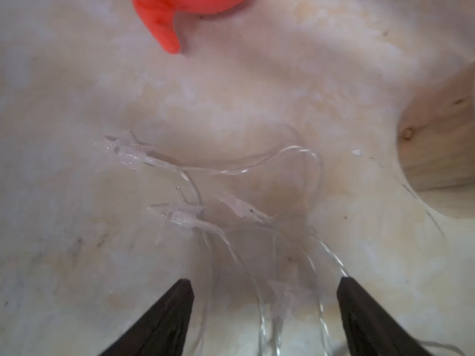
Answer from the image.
To land the fingertips on the orange plush toy located at (x=155, y=11), translate the gripper 5.9 cm to the left, 11.4 cm up and 7.2 cm forward.
